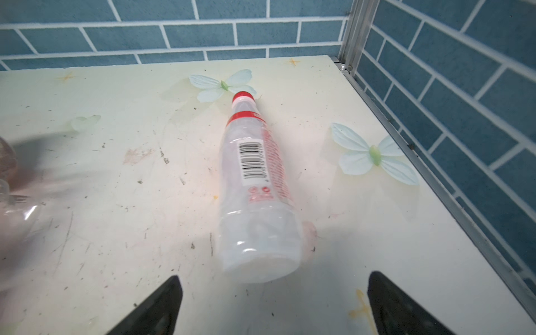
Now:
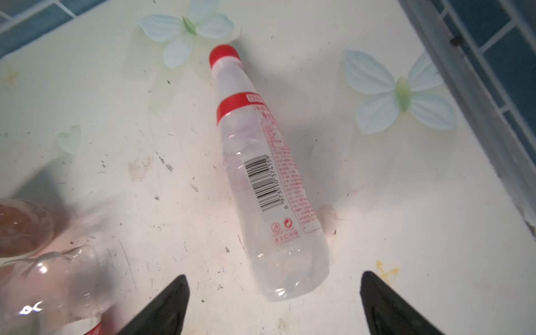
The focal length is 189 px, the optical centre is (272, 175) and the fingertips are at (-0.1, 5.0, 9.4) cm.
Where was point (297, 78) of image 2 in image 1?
[296, 128]
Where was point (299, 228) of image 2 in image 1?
[276, 196]
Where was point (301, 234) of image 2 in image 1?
[276, 199]
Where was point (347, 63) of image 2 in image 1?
[333, 129]
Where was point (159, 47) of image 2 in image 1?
[197, 90]
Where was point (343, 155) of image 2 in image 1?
[327, 185]
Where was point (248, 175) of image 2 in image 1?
[240, 152]
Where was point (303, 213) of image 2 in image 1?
[281, 190]
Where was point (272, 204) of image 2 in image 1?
[255, 175]
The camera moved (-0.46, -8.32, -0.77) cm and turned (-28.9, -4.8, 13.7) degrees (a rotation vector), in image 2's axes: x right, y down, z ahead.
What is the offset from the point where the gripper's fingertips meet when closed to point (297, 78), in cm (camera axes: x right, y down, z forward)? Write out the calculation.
Match in image 1: (296, 128)
Lens distortion: small
Corrected for the turn = (296, 128) rotated by (28.9, 4.8, -13.7) degrees = (293, -10)
Disparity in y = -10 - 78 = -88 px
Pixels from centre = -10 - 175 = -185 px
Depth = (focal length * move down - pixels from centre * move ahead) / disparity = (189 * (-8.32) - (-185) * (-0.77)) / (-88) = (-1572.48 - 142.45) / (-88) = -1714.93 / (-88) = 19.5 cm
Right of the camera ≈ 2.6 cm
Down from the camera ≈ -9.3 cm
From the fingertips = (right, down, depth) - fingertips = (2.6, -9.3, 19.5) - (-0.1, 5.0, 9.4) = (2.7, -14.3, 10.1) cm
Between the fingers? no
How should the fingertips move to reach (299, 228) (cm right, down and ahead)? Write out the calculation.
Match in image 1: (276, 196)
Lens distortion: small
Corrected for the turn = (276, 196) rotated by (28.9, 4.8, -13.7) degrees = (286, 93)
Disparity in y = 93 - 228 = -135 px
Pixels from centre = 93 - 175 = -82 px
Depth = (focal length * move down - pixels from centre * move ahead) / disparity = (189 * (-8.32) - (-82) * (-0.77)) / (-135) = (-1572.48 - 63.14) / (-135) = -1635.62 / (-135) = 12.1 cm
Right of the camera ≈ 1.7 cm
Down from the camera ≈ 3.2 cm
From the fingertips = (right, down, depth) - fingertips = (1.7, 3.2, 12.1) - (-0.1, 5.0, 9.4) = (1.8, -1.8, 2.7) cm
Between the fingers? no
